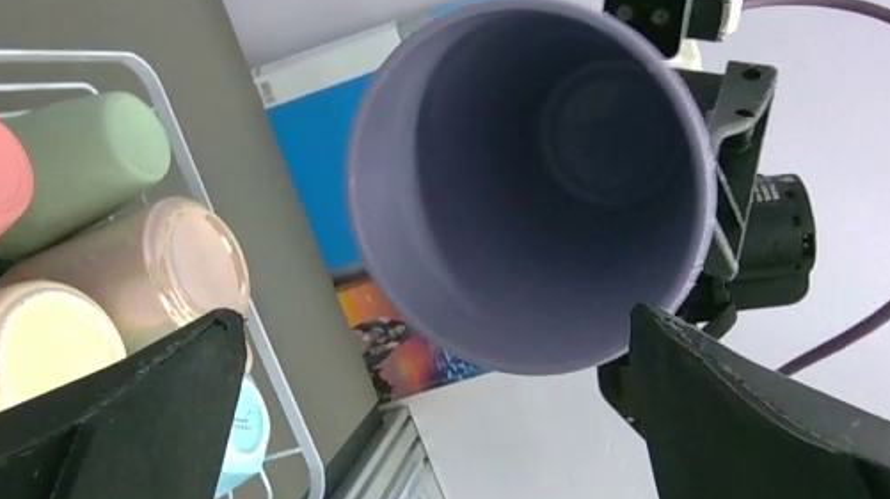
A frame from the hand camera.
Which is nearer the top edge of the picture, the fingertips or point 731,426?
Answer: The fingertips are closer to the top edge than point 731,426.
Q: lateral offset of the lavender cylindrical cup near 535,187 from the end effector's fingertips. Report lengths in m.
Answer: 0.035 m to the right, approximately.
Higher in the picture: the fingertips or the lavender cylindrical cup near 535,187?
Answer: The lavender cylindrical cup near 535,187 is higher in the picture.
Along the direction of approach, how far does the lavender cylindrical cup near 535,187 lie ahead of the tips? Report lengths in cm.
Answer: The lavender cylindrical cup near 535,187: 8.6 cm.
